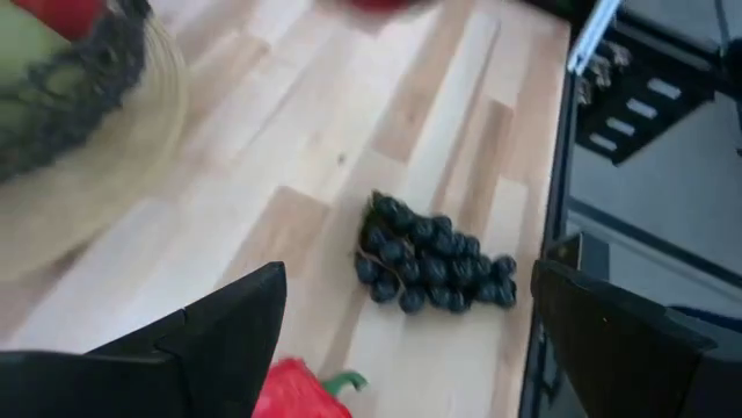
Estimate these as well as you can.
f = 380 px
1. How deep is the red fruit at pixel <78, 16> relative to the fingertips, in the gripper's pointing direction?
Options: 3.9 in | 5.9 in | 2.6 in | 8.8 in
8.8 in
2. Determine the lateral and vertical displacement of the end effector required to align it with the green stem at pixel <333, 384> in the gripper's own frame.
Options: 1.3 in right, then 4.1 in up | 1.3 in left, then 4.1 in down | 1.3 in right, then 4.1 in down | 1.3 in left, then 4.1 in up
1.3 in left, then 4.1 in down
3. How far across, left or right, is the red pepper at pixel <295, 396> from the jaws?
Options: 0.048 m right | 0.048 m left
0.048 m left
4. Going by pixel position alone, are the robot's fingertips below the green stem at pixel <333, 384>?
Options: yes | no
no
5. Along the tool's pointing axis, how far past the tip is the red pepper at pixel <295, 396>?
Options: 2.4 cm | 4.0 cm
4.0 cm
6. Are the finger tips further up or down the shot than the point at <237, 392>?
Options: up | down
up
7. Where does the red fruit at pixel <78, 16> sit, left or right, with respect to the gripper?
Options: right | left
left
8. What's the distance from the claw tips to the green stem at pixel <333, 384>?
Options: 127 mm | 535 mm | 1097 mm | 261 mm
127 mm
